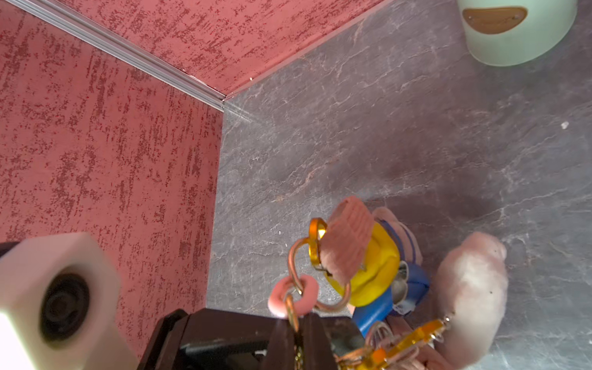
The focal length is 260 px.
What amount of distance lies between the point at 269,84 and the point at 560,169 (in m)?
0.546

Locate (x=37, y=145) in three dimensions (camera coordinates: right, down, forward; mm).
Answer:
(-478, -68, 478)

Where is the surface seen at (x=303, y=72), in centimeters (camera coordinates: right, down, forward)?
(1.6, -23.1, 56.6)

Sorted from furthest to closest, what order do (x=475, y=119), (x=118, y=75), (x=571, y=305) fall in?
(x=118, y=75)
(x=475, y=119)
(x=571, y=305)

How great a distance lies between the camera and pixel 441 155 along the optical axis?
0.357 meters

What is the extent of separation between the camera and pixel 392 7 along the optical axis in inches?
17.87

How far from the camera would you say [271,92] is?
0.625 meters

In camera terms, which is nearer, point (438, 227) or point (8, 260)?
point (8, 260)

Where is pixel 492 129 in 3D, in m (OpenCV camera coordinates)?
(0.246, -0.065, 0.325)

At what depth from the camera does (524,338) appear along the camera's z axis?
272 mm

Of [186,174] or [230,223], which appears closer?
[230,223]

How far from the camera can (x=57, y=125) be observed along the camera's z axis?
50.4 centimetres

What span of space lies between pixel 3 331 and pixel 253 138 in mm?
588

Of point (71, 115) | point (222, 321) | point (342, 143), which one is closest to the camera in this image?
point (222, 321)

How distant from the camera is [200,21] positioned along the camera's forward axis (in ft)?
1.794

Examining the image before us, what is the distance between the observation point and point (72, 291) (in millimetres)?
82

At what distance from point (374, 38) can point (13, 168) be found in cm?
67.0

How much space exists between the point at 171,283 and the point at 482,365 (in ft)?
2.015

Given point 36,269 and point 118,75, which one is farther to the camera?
point 118,75

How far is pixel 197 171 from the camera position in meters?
0.727

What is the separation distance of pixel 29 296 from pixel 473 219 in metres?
0.381

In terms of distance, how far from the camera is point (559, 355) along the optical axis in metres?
0.254

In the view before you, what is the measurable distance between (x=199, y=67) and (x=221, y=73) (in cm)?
5.7
